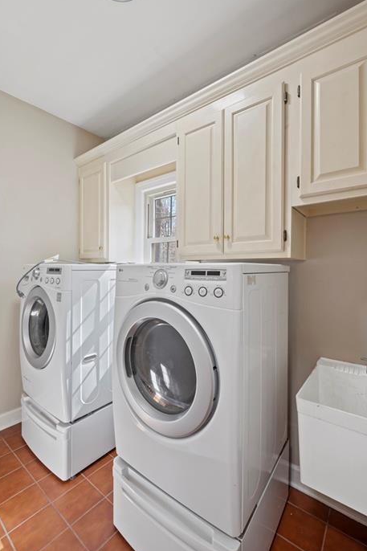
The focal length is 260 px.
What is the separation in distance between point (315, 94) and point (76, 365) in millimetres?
1966

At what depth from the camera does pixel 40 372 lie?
176cm

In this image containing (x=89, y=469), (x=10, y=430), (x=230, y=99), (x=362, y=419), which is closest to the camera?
(x=362, y=419)

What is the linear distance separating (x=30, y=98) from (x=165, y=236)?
5.26 ft

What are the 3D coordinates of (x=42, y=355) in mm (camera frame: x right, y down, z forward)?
(-928, 520, 1758)

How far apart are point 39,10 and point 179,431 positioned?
2.23 metres

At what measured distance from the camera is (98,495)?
61.2 inches

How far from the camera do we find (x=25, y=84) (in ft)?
6.51

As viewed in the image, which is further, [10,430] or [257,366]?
[10,430]

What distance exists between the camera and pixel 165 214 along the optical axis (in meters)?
2.47

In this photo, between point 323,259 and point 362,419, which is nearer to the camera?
point 362,419

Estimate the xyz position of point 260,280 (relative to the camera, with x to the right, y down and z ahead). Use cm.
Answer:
(32, 2, 109)

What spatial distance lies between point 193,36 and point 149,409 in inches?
80.4

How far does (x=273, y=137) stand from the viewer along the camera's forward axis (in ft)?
4.33

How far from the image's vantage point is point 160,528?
111 centimetres

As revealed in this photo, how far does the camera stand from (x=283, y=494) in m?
1.45

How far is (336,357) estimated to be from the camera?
4.85 feet

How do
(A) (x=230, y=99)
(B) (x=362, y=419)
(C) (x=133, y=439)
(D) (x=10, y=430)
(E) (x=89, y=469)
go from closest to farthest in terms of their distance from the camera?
(B) (x=362, y=419) < (C) (x=133, y=439) < (A) (x=230, y=99) < (E) (x=89, y=469) < (D) (x=10, y=430)

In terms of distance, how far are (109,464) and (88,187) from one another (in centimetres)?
228

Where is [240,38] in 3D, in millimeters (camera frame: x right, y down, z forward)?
(344, -1434, 1504)

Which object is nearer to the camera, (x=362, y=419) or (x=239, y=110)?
(x=362, y=419)

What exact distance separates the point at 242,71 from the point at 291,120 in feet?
1.40

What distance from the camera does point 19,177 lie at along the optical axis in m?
2.21
